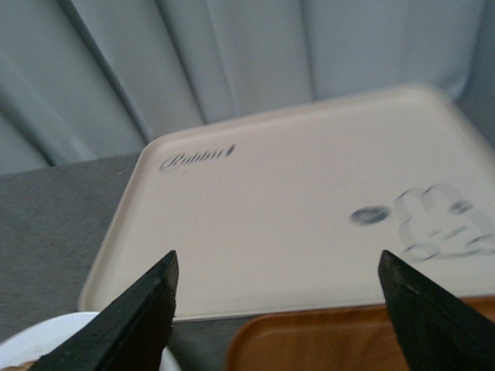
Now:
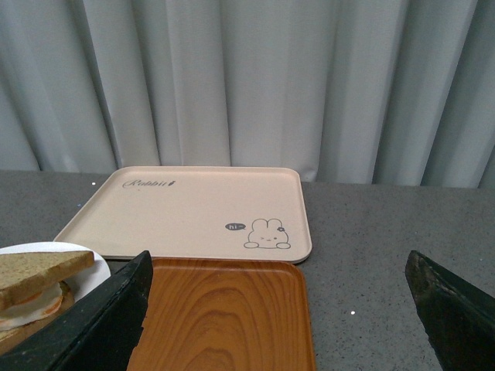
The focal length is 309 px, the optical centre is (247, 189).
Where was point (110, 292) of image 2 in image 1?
on the gripper
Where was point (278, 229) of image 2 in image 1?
[455, 206]
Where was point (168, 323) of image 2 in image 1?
out of view
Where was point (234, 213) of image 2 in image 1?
[358, 187]
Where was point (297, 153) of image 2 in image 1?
[436, 52]
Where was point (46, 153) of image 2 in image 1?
[47, 142]
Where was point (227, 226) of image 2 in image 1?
[355, 217]
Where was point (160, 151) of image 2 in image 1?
[201, 105]
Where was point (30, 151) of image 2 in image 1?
[27, 143]
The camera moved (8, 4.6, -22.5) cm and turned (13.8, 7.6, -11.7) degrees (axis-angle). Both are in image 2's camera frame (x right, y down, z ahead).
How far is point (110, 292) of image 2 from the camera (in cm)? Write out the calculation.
In image 1: it moves with the camera, so can't triangulate
Depth ≈ 7.6 cm
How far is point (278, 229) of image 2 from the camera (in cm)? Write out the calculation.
In image 1: (455, 206)
Lens distortion: small
Corrected for the turn = (455, 206) rotated by (-13.8, -7.6, 11.7) degrees = (395, 316)
Disparity in x = 395 − 278 = 117 px
Pixels from centre = 395 − 247 = 148 px
Depth = (focal length × move right − pixels from centre × move ahead) / disparity = (309 × 8 − 148 × (-22.5)) / 117 = (2472 − (-3330)) / 117 = 5802 / 117 = 49.6 cm
